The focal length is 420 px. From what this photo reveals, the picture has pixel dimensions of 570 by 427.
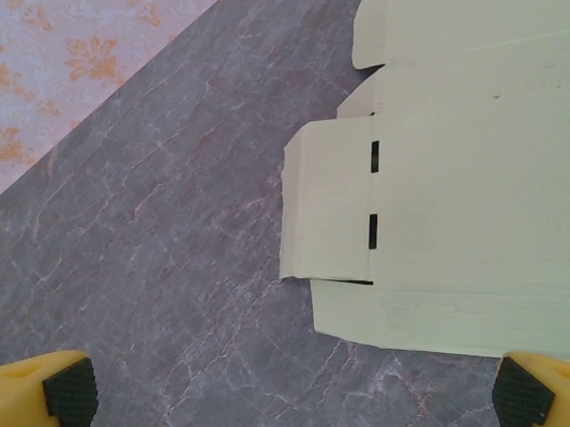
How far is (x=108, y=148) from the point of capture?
41.4 cm

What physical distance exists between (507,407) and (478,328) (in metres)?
0.130

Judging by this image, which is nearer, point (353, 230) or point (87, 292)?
point (353, 230)

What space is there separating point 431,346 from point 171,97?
312mm

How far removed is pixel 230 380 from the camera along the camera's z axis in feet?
0.902

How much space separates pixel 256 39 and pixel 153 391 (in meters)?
0.297

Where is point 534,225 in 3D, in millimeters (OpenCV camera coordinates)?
(120, 6, 199)

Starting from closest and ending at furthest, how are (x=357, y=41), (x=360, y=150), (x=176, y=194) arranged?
(x=360, y=150)
(x=357, y=41)
(x=176, y=194)

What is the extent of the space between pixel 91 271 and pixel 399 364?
0.272 metres

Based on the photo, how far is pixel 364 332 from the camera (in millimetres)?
236

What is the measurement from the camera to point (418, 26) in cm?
26.4

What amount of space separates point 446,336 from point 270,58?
258mm

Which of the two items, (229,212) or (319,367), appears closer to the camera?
(319,367)

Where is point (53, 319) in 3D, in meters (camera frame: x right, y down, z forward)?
(-0.205, 0.094, 0.371)

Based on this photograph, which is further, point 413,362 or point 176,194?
point 176,194

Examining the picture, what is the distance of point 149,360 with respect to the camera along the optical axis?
12.19 inches

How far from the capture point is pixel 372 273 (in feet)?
0.755

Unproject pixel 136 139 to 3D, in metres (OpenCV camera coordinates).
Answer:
(-0.141, -0.070, 0.399)

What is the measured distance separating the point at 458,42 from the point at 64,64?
0.356 m

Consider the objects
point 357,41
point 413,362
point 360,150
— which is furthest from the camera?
point 357,41

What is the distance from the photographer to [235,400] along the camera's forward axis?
269mm

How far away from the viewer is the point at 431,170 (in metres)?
0.227

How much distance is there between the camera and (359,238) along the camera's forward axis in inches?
9.36
